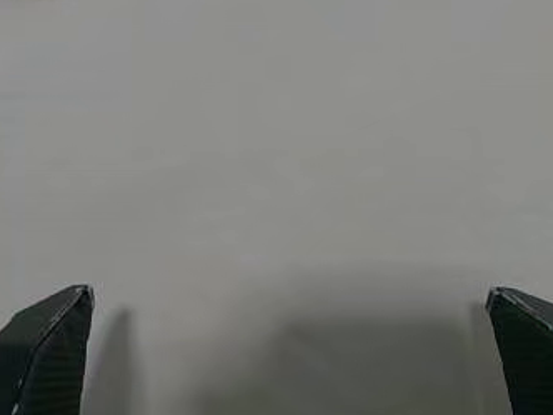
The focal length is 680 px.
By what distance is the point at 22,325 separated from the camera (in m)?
0.09

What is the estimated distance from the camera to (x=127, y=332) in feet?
0.42

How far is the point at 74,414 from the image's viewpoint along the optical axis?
0.09m

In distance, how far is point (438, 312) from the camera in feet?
0.41

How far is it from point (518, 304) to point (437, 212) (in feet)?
0.12

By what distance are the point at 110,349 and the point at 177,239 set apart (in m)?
0.03

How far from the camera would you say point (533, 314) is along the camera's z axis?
9.4 cm

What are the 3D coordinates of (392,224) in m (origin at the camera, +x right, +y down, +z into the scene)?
(0.022, 0.003, 0.133)

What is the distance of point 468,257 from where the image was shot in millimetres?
129

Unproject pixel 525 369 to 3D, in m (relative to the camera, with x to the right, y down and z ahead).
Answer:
(0.035, 0.023, 0.097)

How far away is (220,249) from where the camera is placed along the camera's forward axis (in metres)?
0.13

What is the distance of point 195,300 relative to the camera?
0.13m

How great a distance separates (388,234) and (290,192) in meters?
0.02

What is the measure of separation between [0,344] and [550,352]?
0.07 metres

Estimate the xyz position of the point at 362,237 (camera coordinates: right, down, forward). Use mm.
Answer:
(16, 6, 132)

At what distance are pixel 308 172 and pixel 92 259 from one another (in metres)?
0.05

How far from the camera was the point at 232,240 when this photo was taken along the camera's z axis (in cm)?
13.4
